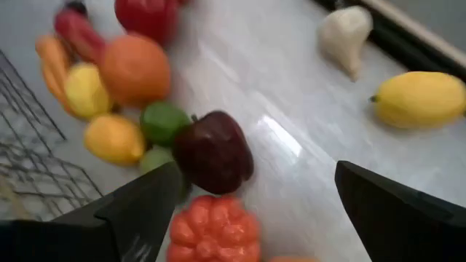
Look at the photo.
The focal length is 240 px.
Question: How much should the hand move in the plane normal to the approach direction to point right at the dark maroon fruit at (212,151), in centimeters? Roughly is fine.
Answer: 3 centimeters left, 3 centimeters down.

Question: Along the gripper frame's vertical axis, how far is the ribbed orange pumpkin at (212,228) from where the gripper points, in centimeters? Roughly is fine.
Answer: 8 centimeters down.

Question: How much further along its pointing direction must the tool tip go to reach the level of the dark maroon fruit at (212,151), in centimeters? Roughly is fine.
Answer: Roughly 8 centimeters.

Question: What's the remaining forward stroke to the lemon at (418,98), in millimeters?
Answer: Roughly 96 millimeters.

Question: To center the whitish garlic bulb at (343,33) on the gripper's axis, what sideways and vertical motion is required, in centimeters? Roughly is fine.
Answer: 9 centimeters right, 7 centimeters up.

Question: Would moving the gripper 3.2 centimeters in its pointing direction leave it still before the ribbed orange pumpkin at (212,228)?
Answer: Yes.

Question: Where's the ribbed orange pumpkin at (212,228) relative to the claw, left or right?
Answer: Left.

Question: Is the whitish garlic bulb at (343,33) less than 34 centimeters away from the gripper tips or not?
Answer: Yes.

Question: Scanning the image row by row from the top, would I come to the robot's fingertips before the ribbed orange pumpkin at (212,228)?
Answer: Yes.

